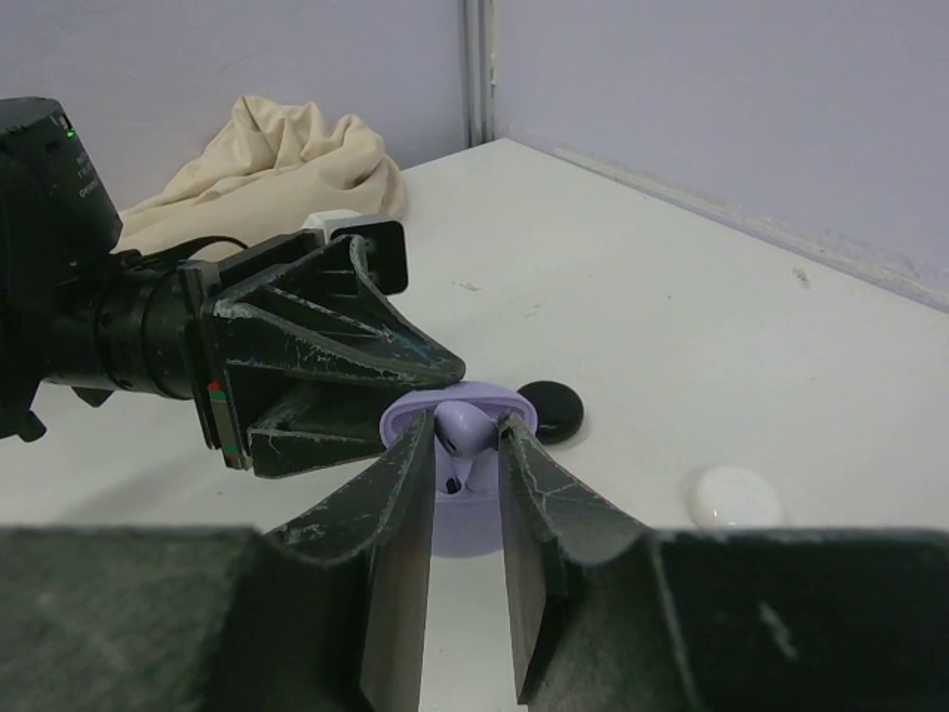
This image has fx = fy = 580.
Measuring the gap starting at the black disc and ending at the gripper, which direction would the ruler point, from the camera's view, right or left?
left
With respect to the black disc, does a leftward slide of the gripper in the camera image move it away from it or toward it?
away from it
